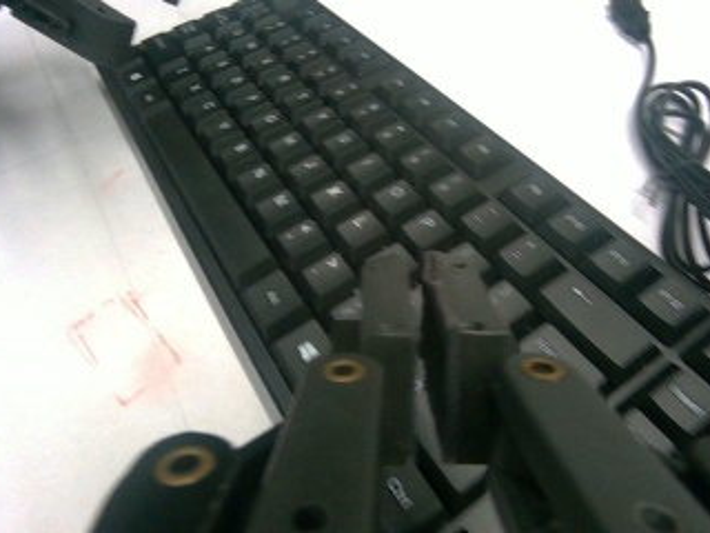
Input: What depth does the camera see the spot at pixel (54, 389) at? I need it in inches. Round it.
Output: 7 inches
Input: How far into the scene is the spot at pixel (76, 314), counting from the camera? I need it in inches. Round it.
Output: 7 inches
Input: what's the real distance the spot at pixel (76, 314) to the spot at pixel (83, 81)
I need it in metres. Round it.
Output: 0.17 metres
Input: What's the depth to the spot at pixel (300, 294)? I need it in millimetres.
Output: 168 millimetres
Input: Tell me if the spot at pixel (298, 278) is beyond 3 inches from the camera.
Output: Yep
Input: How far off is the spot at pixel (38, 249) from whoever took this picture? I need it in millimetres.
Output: 208 millimetres
